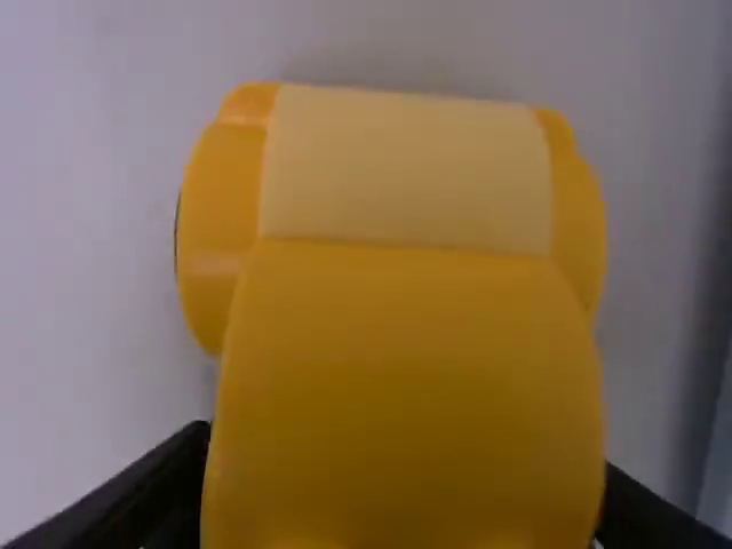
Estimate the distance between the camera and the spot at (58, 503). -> 10.6cm
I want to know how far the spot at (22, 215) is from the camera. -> 8.3cm
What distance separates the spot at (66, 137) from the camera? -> 7.8cm
